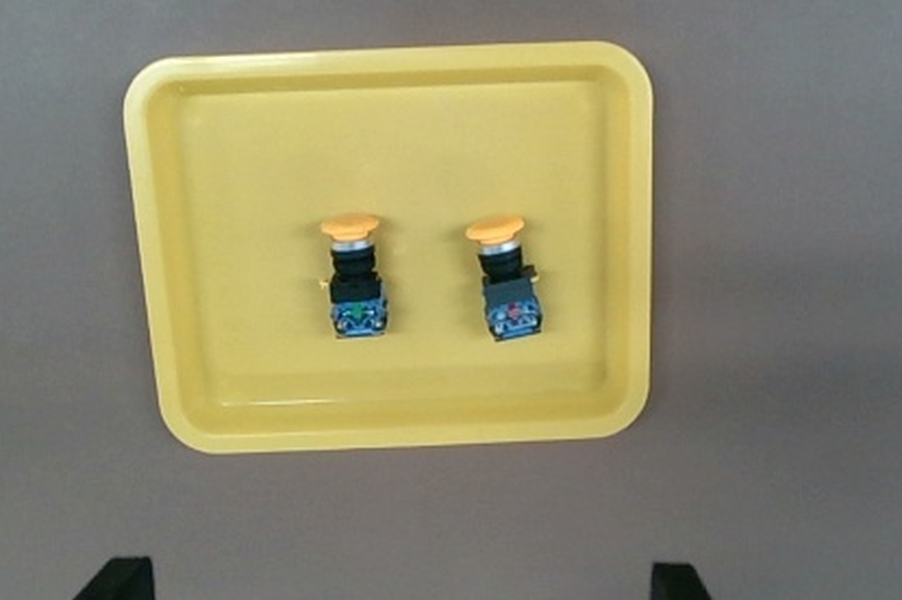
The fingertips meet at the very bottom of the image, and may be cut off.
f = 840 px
Prompt: How far would my fingertips travel in a straight line to get to the yellow tray at <422, 144> in cm?
Response: Approximately 42.5 cm

